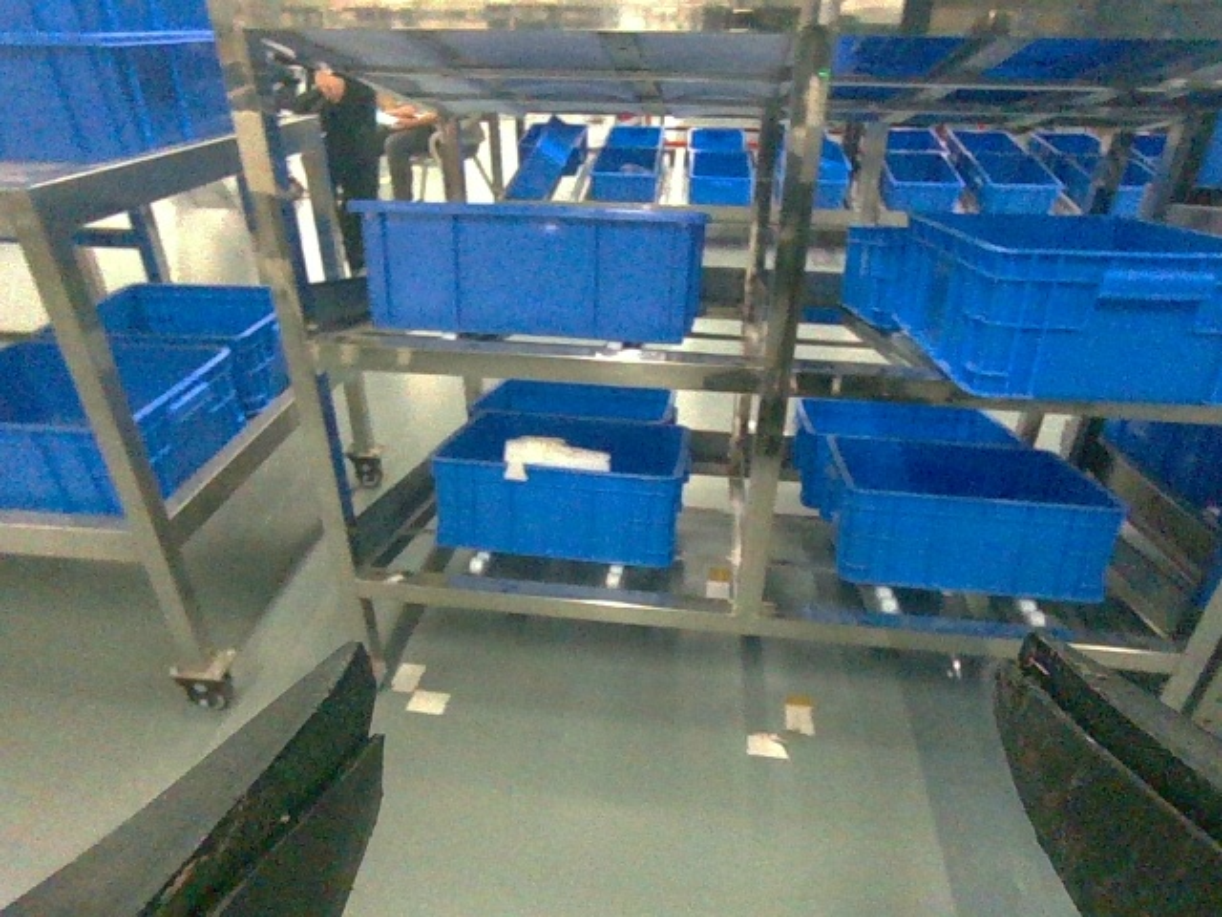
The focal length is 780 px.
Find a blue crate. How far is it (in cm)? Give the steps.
Pixel: (566, 514)
Edge pixels: (436, 478), (680, 497)
Size in the image = sqrt((680 - 436)**2 + (497 - 478)**2) = 245 px
Physical size ~ 40.5 cm
Distance from the camera = focal length * physical size / size in the image = 780 * 40.5 / 245 = 128.9 cm
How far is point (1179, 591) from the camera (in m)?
1.262
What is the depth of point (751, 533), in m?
1.117
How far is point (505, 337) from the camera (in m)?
1.101
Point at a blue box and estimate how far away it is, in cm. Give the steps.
Pixel: (478, 268)
Edge pixels: (366, 263), (700, 278)
Size in the image = sqrt((700 - 366)**2 + (278 - 263)**2) = 334 px
Physical size ~ 45.5 cm
Distance from the camera = focal length * physical size / size in the image = 780 * 45.5 / 334 = 106.3 cm
